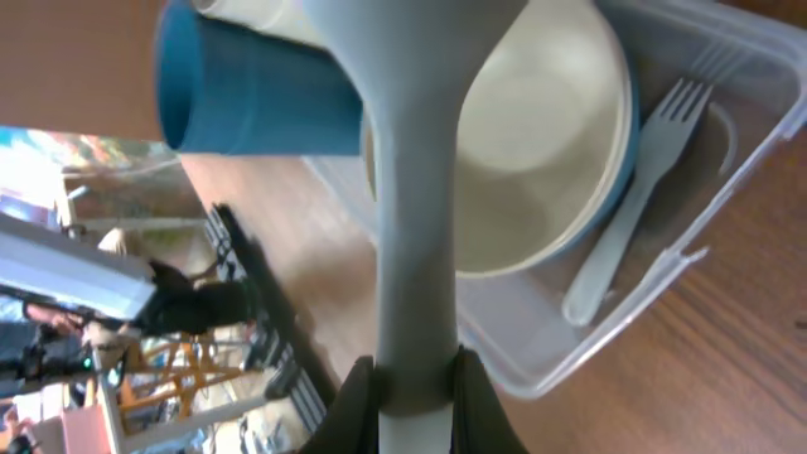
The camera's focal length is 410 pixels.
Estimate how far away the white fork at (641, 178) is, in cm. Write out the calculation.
Physical size ≈ 16.4 cm
Opposite edges: (566, 319), (693, 82)
Size in the image = √((693 − 566)² + (319 − 82)²) = 269 px
Depth = focal length × physical size / size in the image = 410 × 16.4 / 269 = 25.0 cm
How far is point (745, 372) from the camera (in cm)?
21.8
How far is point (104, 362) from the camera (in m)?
1.44
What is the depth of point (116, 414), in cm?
138.2
